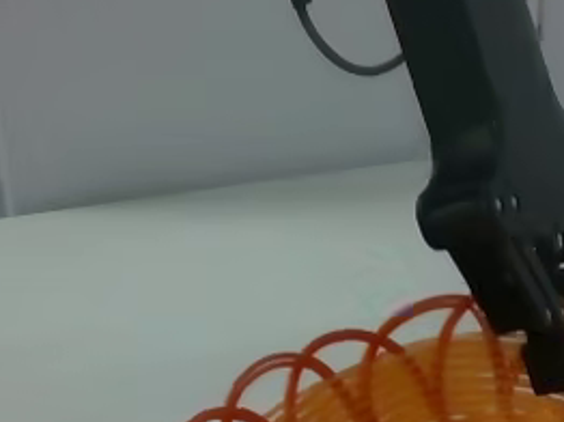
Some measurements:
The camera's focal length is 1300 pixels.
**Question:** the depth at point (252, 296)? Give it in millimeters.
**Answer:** ~620 millimeters

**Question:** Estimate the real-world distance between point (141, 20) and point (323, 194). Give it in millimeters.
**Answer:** ~158 millimeters

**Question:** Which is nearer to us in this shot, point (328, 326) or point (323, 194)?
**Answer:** point (328, 326)

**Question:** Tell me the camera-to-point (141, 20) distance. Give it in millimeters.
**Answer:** ~824 millimeters

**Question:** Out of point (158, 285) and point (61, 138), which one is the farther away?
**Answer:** point (61, 138)

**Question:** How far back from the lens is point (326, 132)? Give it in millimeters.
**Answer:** ~884 millimeters

